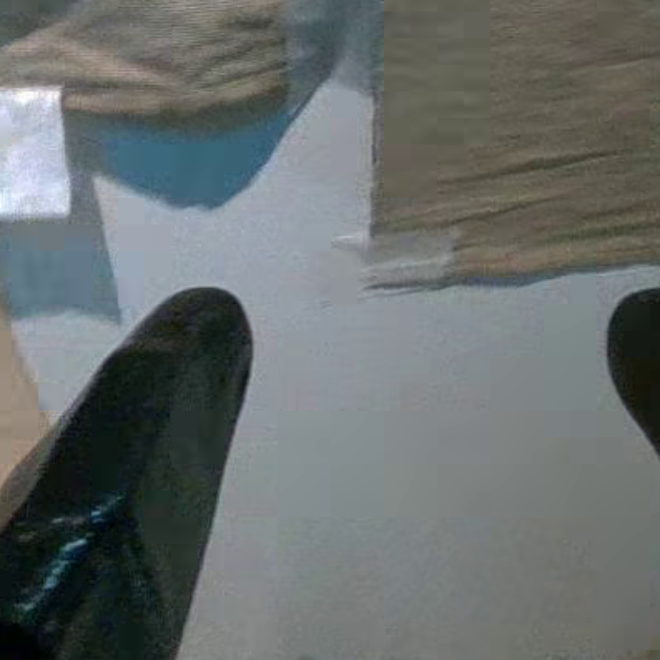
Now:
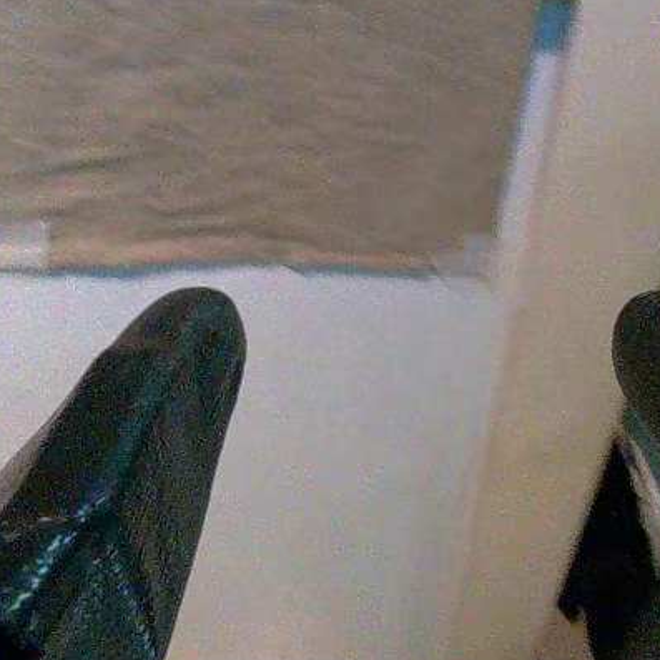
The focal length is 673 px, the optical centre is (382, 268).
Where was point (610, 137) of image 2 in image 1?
out of view
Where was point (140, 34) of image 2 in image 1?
out of view
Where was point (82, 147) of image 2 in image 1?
[538, 147]
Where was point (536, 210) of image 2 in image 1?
out of view
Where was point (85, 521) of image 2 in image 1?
on the gripper
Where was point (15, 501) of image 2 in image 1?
on the gripper
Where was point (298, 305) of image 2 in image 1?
out of view
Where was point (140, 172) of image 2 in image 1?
[585, 171]
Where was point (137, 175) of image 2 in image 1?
[579, 175]
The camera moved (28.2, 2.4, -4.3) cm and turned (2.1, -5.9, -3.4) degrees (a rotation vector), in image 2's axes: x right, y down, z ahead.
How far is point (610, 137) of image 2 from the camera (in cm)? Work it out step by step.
In image 1: out of view, so can't triangulate
Depth by eye ≈ 37.6 cm
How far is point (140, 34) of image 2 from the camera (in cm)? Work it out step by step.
In image 1: out of view, so can't triangulate
Depth by eye ≈ 33.3 cm
